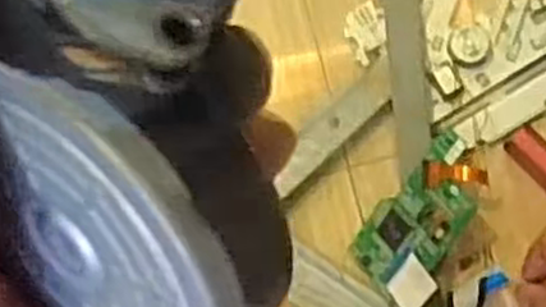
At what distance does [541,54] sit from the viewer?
59.7 centimetres

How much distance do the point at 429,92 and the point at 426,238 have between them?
0.09 meters

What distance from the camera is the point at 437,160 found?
55.4 centimetres

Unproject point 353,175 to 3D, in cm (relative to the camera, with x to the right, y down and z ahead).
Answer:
(5.2, 1.4, 61.4)

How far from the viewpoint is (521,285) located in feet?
1.93

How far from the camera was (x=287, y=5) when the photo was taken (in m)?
0.62

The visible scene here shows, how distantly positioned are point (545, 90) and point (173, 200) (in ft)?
1.69

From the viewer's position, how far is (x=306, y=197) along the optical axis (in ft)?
1.99

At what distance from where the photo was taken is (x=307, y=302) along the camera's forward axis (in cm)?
58.8

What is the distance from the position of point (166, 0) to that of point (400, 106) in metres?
0.49

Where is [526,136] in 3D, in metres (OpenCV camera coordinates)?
(0.158, -0.011, 0.595)

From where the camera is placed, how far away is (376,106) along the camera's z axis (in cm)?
59.2

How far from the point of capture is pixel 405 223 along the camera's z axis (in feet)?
1.87

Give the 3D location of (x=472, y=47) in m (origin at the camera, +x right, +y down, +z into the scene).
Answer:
(0.123, -0.065, 0.587)

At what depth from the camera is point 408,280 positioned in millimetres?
562

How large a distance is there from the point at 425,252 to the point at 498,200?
0.07 m
